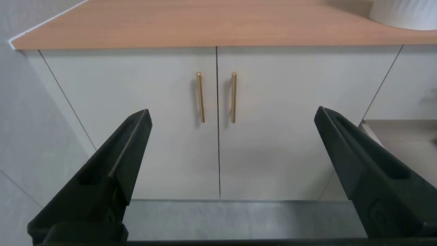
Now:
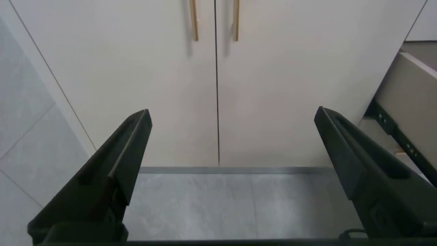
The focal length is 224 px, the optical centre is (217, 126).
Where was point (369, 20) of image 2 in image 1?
[334, 107]
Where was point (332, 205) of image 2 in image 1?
[316, 231]
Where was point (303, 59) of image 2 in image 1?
[286, 130]
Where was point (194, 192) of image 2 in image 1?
[199, 218]
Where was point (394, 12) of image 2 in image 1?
[353, 103]
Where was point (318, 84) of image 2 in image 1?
[299, 145]
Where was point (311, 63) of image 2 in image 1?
[292, 133]
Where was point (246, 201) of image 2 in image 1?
[242, 227]
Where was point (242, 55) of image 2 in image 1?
[238, 127]
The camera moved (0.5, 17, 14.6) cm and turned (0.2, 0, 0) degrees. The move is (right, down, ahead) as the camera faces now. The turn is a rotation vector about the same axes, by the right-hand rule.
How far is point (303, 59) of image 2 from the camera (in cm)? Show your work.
Same point in image 1: (286, 130)
Lens distortion: small
Corrected for the turn = (286, 130) rotated by (-0.2, 0, 0) degrees = (286, 131)
Parallax in y = 131 - 59 = 72 px
Pixels from centre = 131 - 126 = 5 px
Depth = (focal length * move down - pixels from centre * move ahead) / parallax = (224 * 17 - 5 * 14.6) / 72 = (3808 - 73) / 72 = 3735 / 72 = 51.9 cm
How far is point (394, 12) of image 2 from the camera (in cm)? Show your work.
Same point in image 1: (353, 103)
Lens distortion: small
Corrected for the turn = (353, 103) rotated by (-0.2, 0, 0) degrees = (353, 104)
Parallax in y = 104 - 12 = 92 px
Pixels from centre = 104 - 126 = -22 px
Depth = (focal length * move down - pixels from centre * move ahead) / parallax = (224 * 17 - (-22) * 14.6) / 92 = (3808 - (-321.2)) / 92 = 4129.2 / 92 = 44.9 cm
